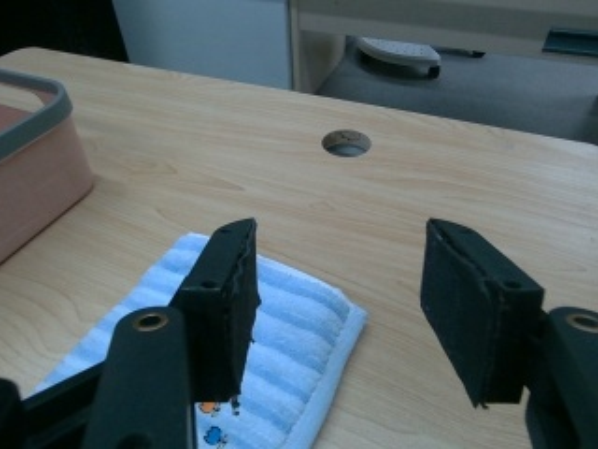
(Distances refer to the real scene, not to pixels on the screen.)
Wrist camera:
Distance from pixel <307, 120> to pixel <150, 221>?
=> About 20.2 centimeters apart.
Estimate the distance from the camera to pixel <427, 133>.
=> 41.7 centimeters, roughly.
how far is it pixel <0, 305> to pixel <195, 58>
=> ~146.1 centimeters
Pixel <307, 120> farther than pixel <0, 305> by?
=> About 16.2 centimeters.
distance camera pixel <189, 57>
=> I'd say 155.8 centimeters.
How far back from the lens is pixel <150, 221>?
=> 33.6 centimeters from the camera.
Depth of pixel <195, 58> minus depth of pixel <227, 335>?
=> Roughly 148.4 centimeters.
